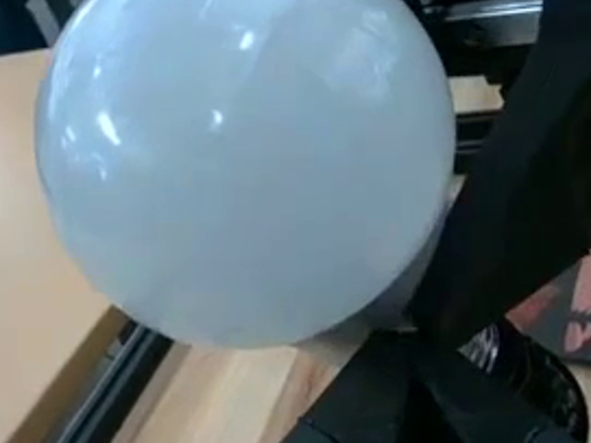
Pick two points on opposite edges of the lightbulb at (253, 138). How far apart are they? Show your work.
Real span ≈ 5.8 cm
Opposite edges: (38, 138), (452, 138)
Span in the image = 452 - 38 = 414 px
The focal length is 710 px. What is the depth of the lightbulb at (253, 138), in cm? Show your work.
Depth = focal length * real span / span in the image = 710 * 5.8 / 414 = 9.9 cm
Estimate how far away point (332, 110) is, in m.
0.093
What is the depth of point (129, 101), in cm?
9.3
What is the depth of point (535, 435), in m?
0.070
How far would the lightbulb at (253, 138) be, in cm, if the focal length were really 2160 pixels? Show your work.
Depth = focal length * real span / span in the image = 2160 * 5.8 / 414 = 30.3 cm
